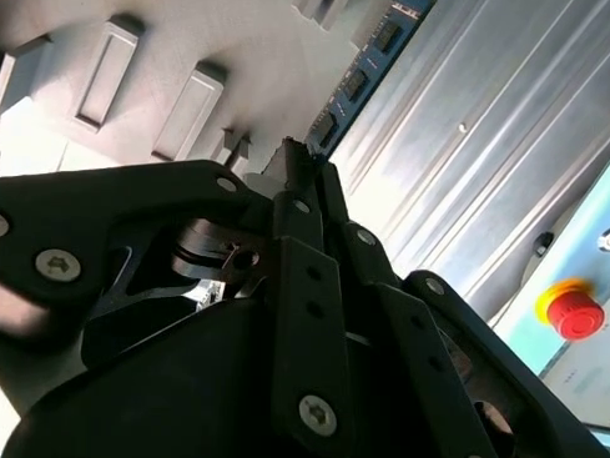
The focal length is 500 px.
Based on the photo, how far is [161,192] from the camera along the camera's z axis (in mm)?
100

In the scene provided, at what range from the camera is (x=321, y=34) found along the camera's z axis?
0.827 feet

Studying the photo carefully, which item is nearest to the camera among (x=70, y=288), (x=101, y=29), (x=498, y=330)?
(x=70, y=288)

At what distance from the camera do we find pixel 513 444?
99 mm

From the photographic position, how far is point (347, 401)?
72 millimetres

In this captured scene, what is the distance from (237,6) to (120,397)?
0.726ft

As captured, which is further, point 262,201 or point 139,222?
point 262,201

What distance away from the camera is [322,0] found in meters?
0.223

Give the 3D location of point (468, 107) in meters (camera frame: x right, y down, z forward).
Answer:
(0.093, -0.070, 0.288)

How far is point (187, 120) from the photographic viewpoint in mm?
260

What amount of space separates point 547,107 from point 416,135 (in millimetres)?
77

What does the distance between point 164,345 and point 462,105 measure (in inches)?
10.11

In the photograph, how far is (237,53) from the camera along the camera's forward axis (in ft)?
0.826

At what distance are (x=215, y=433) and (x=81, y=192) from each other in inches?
1.99

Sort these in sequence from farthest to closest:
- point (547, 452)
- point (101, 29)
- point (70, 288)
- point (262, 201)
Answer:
point (101, 29), point (262, 201), point (547, 452), point (70, 288)

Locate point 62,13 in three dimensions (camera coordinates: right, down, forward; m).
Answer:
(-0.120, -0.107, 0.232)

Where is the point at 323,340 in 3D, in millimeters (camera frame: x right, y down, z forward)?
(3, 18, 80)

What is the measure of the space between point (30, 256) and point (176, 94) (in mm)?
205

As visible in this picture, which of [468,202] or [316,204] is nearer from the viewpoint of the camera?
[316,204]

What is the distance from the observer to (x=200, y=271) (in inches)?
4.34

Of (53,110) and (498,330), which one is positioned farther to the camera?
(498,330)

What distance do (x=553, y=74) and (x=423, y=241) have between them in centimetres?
12.4

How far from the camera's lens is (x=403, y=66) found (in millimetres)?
271
